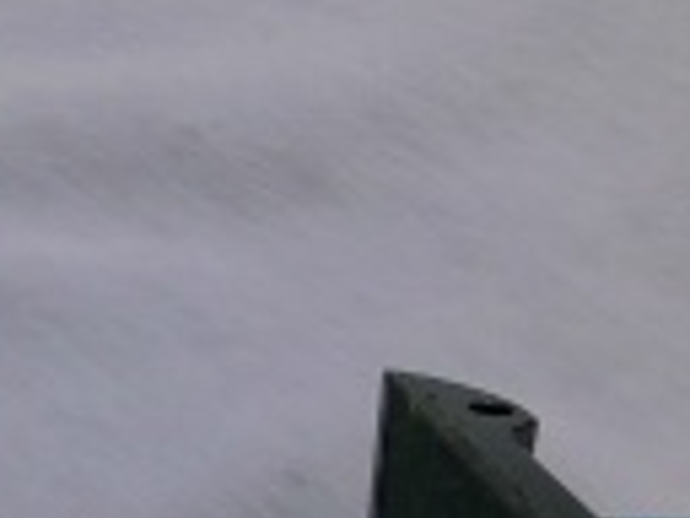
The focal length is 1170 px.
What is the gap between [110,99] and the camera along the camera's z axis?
0.750 ft

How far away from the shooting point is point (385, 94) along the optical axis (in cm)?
24.2

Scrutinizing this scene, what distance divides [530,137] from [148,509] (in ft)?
0.357

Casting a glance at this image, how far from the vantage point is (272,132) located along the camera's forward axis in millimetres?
229

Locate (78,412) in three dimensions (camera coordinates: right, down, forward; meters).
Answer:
(-0.041, 0.024, 0.179)

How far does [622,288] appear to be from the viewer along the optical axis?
0.711 ft

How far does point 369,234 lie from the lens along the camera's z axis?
0.216 m

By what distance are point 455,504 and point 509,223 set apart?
0.437 ft

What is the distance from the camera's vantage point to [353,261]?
8.31 inches

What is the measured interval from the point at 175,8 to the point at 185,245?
0.218ft

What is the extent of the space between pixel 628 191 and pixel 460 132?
31mm

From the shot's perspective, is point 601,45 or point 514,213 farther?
point 601,45

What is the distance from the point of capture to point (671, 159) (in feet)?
0.789

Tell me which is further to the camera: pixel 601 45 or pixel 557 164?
pixel 601 45

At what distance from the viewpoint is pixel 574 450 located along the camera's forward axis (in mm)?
192

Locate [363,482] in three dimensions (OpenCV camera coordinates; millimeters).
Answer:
(3, 34, 181)

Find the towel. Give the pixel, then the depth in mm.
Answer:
(396, 110), 239 mm
